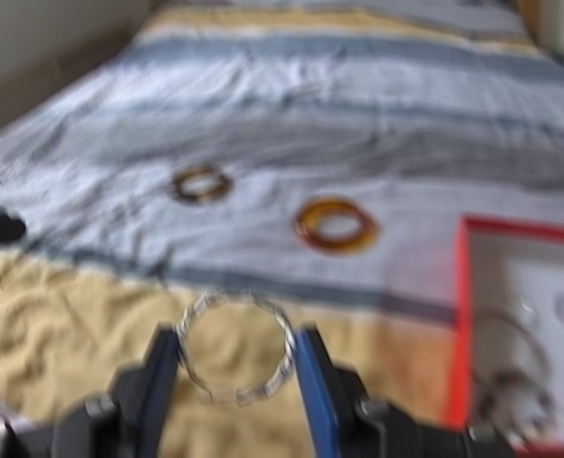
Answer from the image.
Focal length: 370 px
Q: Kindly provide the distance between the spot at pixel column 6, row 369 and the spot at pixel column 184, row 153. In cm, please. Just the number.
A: 37.6
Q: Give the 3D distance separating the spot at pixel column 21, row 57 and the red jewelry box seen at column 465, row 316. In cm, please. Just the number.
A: 185.4
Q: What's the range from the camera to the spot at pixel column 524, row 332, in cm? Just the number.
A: 25.3
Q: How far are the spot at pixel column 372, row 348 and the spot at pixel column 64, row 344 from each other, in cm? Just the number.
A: 25.4
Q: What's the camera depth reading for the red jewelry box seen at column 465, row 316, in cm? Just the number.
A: 23.9
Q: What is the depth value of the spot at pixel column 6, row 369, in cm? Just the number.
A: 24.7
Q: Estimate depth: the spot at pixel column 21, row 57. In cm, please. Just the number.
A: 124.2
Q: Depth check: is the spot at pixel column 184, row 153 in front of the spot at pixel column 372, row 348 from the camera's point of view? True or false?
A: False.
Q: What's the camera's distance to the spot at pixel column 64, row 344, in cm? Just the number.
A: 26.6
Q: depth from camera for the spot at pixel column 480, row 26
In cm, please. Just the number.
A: 116.7
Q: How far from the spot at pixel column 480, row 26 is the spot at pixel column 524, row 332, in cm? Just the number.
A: 141.8
